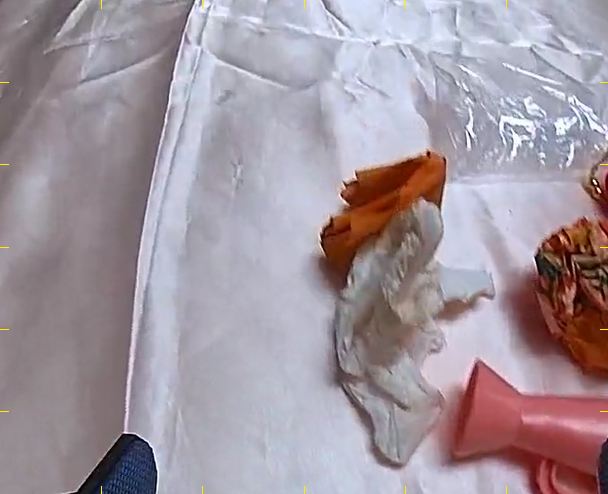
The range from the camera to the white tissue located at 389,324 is 14.1 cm.
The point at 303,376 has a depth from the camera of 16.9 cm.
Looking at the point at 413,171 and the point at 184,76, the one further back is the point at 184,76.
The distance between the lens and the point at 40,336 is 17.6 cm.
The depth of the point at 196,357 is 17.1 cm.
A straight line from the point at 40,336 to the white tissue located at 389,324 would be 12.0 cm long.
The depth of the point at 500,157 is 22.0 cm.
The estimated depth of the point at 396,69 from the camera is 26.4 cm.
